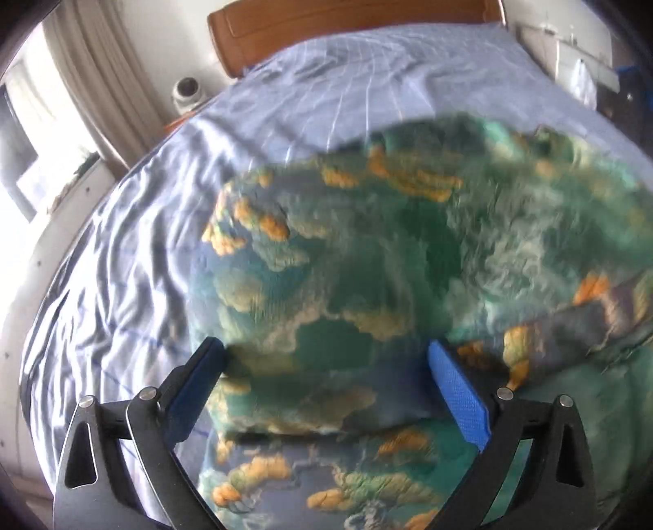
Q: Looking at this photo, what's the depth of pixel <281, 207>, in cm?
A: 14 centimeters
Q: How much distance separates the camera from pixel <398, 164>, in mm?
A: 154 millimeters
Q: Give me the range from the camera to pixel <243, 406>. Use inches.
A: 4 inches
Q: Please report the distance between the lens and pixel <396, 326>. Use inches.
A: 4 inches
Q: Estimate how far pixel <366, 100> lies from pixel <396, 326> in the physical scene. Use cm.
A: 44 centimeters
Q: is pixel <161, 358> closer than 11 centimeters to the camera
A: no
